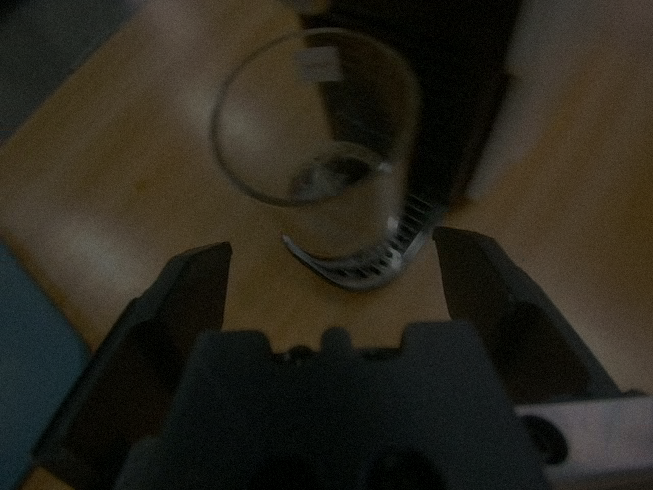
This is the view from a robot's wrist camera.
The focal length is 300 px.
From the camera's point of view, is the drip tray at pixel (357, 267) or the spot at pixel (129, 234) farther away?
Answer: the spot at pixel (129, 234)
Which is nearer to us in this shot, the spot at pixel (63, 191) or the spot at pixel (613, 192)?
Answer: the spot at pixel (613, 192)
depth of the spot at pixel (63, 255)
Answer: roughly 24.0 cm
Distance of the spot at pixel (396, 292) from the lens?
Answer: roughly 18.5 cm
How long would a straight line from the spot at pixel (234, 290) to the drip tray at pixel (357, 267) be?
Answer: roughly 9.0 cm
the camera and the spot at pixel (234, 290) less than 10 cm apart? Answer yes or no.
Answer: no
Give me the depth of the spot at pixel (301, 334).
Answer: roughly 18.7 cm
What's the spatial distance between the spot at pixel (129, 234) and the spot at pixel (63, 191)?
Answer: roughly 9.3 cm
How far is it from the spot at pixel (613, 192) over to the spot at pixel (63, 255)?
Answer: roughly 39.2 cm
